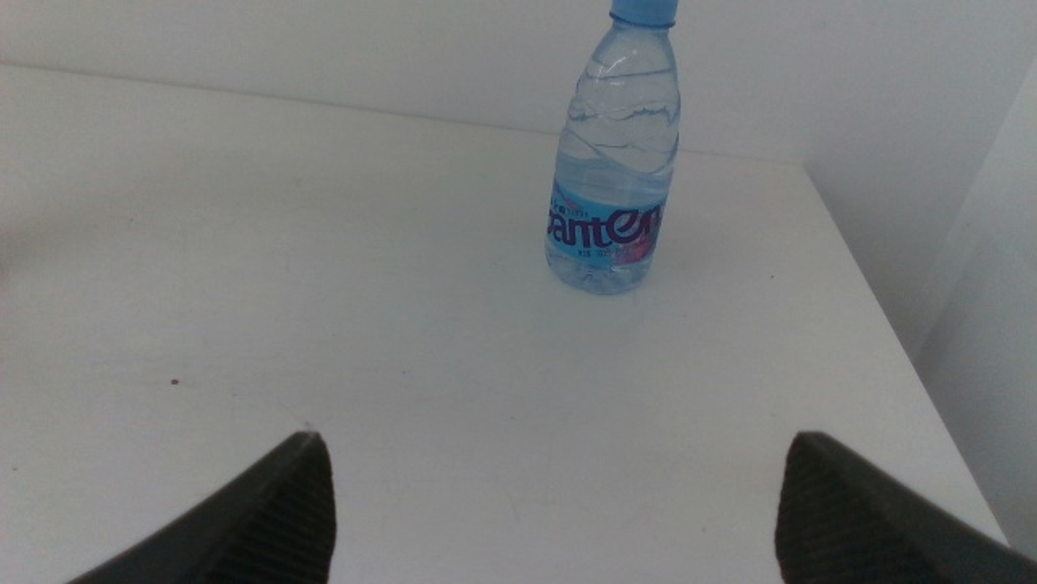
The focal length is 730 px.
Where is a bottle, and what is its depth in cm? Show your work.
Position in the image: (618, 143)
Opposite edges: (562, 132), (675, 154)
Apparent size = sqrt((675 - 562)^2 + (154 - 132)^2) = 115 px
Actual size ≈ 6.3 cm
Depth = focal length * actual size / apparent size = 730 * 6.3 / 115 = 40.0 cm
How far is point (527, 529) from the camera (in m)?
0.287
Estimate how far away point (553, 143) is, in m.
0.611
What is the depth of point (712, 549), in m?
0.289
